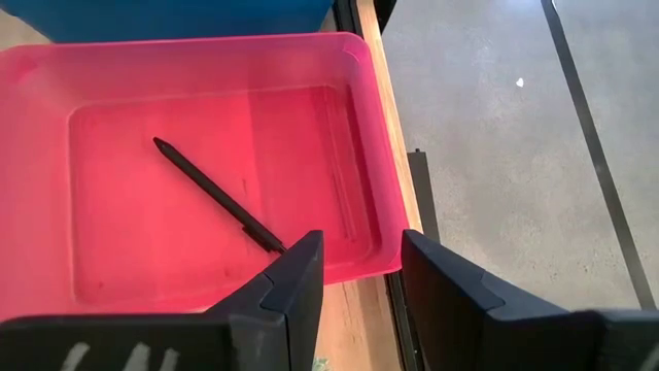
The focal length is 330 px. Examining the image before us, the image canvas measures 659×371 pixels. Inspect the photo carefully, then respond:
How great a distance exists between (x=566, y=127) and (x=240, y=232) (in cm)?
163.0

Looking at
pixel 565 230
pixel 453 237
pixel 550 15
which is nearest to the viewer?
pixel 453 237

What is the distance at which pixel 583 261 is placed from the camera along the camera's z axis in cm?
130.7

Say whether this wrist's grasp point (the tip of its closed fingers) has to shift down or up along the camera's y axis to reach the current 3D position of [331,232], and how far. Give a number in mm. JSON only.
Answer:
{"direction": "down", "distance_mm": 23}

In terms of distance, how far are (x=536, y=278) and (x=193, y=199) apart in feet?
4.473

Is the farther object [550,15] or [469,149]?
[550,15]

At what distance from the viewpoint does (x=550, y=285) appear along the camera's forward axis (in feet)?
4.134

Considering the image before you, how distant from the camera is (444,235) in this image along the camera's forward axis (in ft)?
4.085

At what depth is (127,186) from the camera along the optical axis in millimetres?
273

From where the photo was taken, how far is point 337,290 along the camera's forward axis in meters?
0.287

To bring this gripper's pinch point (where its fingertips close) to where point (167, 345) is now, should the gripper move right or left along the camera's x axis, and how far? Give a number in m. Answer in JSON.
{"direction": "left", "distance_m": 0.028}

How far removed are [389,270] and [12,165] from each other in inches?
10.34

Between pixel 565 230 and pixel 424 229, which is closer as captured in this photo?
pixel 424 229

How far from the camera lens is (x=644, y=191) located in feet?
4.737

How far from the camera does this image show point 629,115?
60.34 inches

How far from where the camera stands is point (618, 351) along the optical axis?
0.116 ft

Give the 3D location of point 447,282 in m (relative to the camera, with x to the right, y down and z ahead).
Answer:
(0.024, 0.021, 0.072)

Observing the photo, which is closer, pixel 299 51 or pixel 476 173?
pixel 299 51

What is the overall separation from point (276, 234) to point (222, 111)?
12.2 cm

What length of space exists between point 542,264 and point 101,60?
1.470m

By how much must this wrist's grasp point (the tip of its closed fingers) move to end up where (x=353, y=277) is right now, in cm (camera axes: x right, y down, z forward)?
(0.3, 5.3, 15.1)

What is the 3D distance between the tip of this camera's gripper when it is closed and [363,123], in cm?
19.5

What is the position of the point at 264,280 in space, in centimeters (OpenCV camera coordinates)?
(-1.5, 2.0, 6.9)

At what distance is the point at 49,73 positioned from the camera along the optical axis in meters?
0.237

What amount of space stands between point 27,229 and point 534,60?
5.952 ft

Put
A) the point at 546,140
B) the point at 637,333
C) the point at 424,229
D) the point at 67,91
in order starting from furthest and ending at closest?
the point at 546,140 > the point at 424,229 > the point at 67,91 > the point at 637,333

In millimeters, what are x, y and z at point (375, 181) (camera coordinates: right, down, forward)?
(33, -3, 279)
